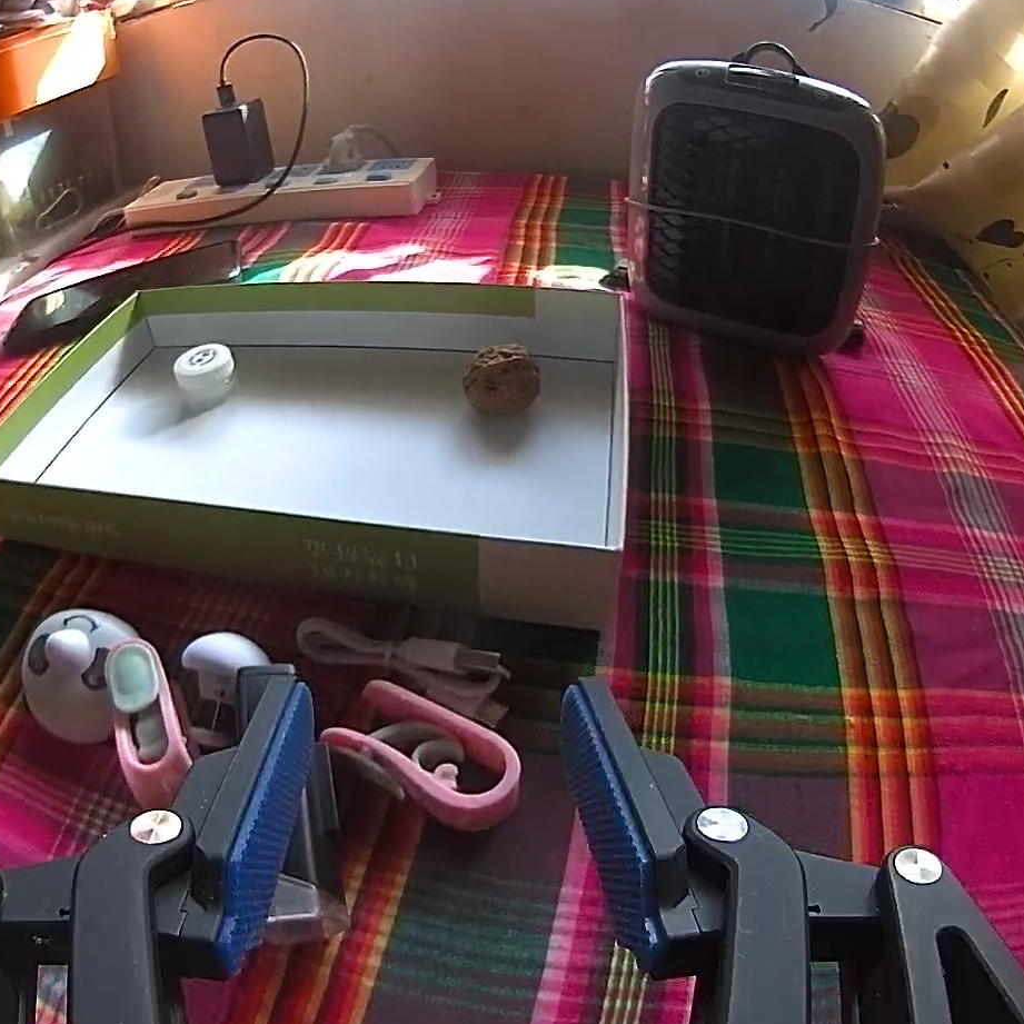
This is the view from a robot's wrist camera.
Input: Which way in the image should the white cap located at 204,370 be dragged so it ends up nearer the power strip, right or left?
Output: right
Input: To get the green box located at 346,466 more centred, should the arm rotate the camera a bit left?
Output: yes
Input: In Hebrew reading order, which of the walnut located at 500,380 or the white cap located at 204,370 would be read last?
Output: the white cap
